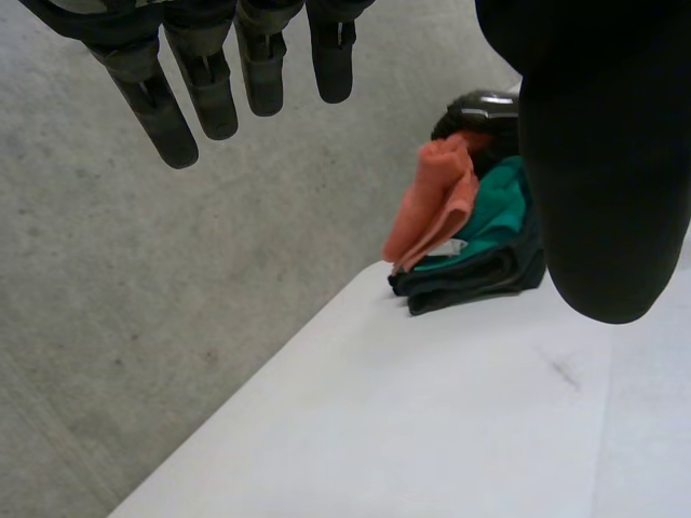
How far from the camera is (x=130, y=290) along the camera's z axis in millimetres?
606

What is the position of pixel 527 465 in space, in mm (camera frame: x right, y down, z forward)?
(129, 145, 299)

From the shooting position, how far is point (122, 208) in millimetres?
621

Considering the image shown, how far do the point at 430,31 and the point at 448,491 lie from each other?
155.0 centimetres

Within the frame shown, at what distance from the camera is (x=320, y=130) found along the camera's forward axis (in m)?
0.970

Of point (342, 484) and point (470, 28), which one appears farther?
point (470, 28)

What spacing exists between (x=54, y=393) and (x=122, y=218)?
0.250 m

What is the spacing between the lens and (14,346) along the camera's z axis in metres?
0.500

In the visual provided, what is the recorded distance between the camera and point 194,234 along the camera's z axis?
69.7cm

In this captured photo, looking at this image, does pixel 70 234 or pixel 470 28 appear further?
pixel 470 28

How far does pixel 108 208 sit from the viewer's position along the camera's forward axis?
0.606 meters

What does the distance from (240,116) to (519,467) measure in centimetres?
74.2

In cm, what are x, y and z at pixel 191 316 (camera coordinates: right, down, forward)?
(-24.3, 8.5, 66.5)

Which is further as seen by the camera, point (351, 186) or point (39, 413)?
point (351, 186)

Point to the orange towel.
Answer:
[431, 205]

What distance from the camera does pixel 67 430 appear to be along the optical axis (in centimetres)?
52.1

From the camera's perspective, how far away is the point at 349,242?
96.9 centimetres

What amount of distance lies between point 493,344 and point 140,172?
1.851 feet
